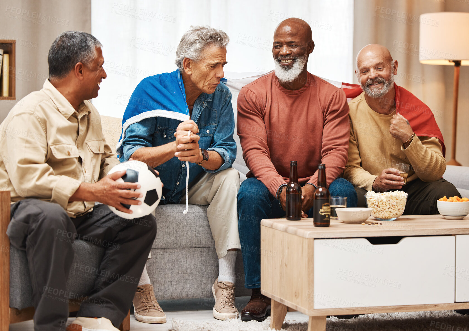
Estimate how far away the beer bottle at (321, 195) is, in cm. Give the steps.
Edge pixels: (322, 163), (321, 226)
Physical span ≈ 22.9 cm
Span in the image = √((322 - 321)² + (226 - 163)²) = 63 px
Focal length ≈ 1120 px
Depth = focal length · physical span / span in the image = 1120 · 22.9 / 63 = 407.1 cm
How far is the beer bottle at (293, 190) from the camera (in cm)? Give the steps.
Edge pixels: (293, 160), (293, 220)
Physical span ≈ 22.5 cm
Span in the image = 220 - 160 = 60 px
Depth = focal length · physical span / span in the image = 1120 · 22.5 / 60 = 420.0 cm
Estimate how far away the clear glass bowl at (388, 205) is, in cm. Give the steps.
Edge pixels: (364, 196), (407, 196)
Physical span ≈ 16.4 cm
Span in the image = 407 - 364 = 43 px
Depth = focal length · physical span / span in the image = 1120 · 16.4 / 43 = 427.2 cm
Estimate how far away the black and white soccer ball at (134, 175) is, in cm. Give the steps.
Edge pixels: (132, 160), (132, 219)
Physical span ≈ 21.1 cm
Span in the image = 219 - 160 = 59 px
Depth = focal length · physical span / span in the image = 1120 · 21.1 / 59 = 400.5 cm
